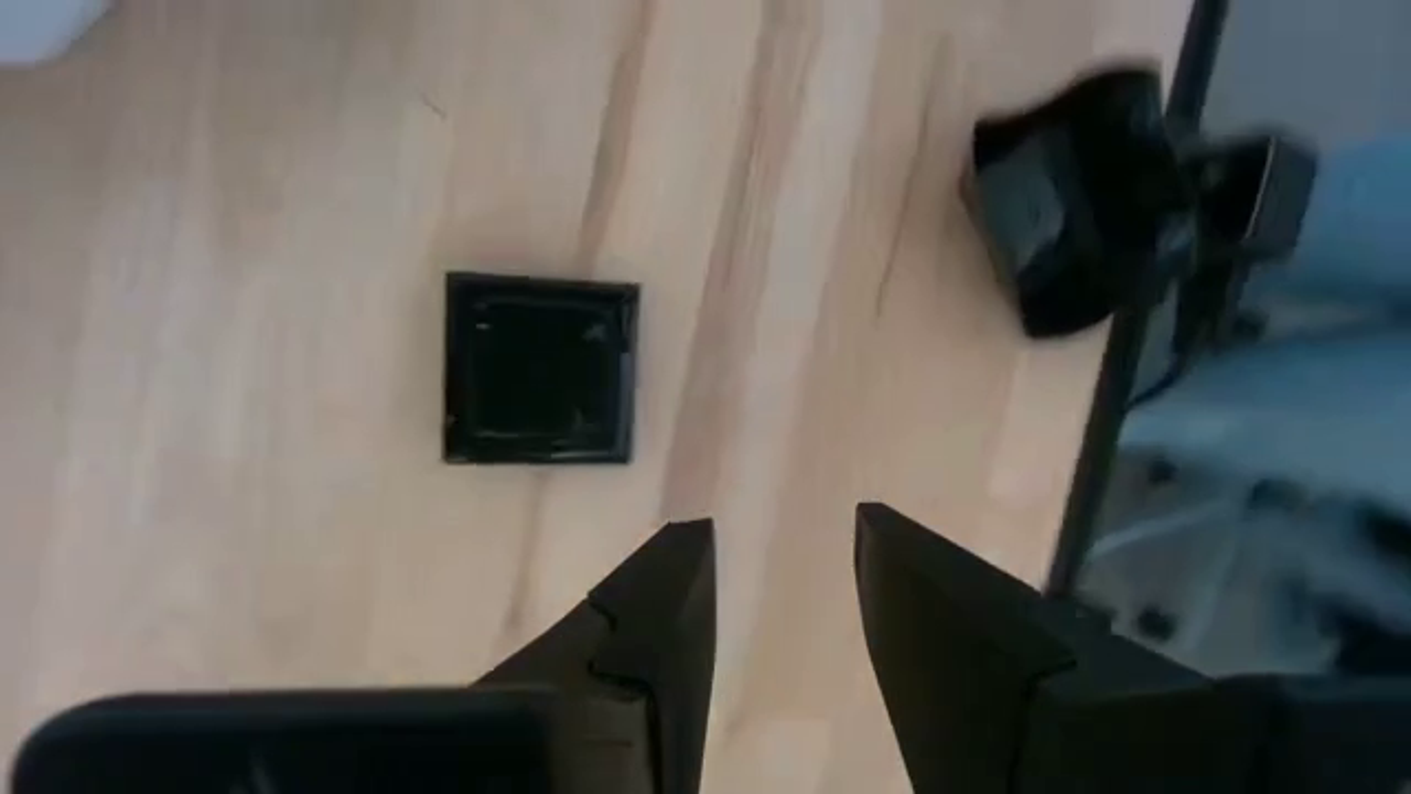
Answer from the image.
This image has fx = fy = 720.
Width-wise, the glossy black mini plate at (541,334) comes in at 6 cm.
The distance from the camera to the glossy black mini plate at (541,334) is 24 cm.
